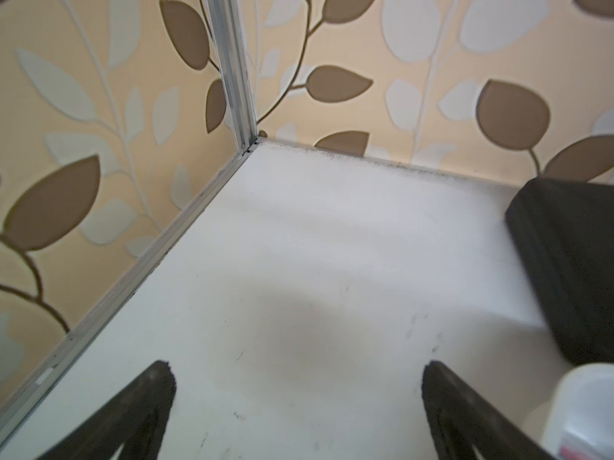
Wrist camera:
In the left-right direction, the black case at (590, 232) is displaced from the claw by 11.0 in right.
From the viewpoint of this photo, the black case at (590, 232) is 9.7 in away.
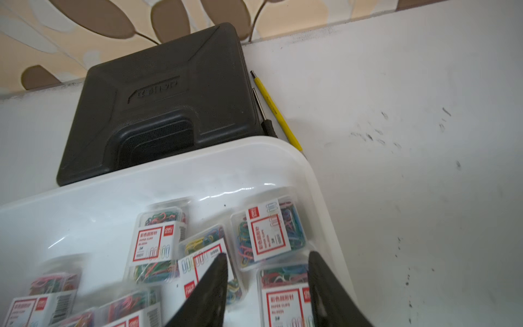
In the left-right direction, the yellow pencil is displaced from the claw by 0.6 in right.
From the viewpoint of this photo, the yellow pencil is 10.2 in away.
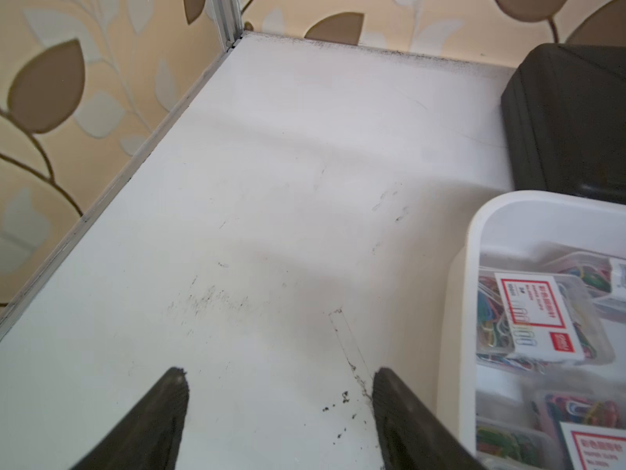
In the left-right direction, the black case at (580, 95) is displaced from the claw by 10.5 in right.
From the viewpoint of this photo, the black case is 9.2 in away.
